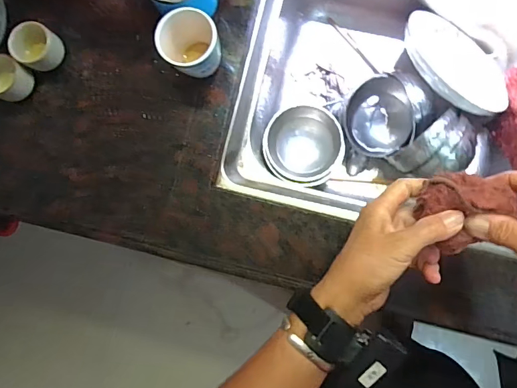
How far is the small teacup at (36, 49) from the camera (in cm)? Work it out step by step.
Edges: (6, 46), (64, 46)
Real span: about 7.8 cm
Span in the image = 64 - 6 = 58 px
Focal length: about 410 px
Distance = focal length * real span / span in the image = 410 * 7.8 / 58 = 55.1 cm
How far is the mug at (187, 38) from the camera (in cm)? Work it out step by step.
Edges: (191, 7), (191, 77)
Real span: about 8.8 cm
Span in the image = 77 - 7 = 70 px
Distance = focal length * real span / span in the image = 410 * 8.8 / 70 = 51.5 cm
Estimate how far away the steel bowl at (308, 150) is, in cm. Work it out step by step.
Edges: (261, 145), (345, 146)
Real span: about 13.8 cm
Span in the image = sqrt((345 - 261)^2 + (146 - 145)^2) = 84 px
Distance = focal length * real span / span in the image = 410 * 13.8 / 84 = 67.4 cm
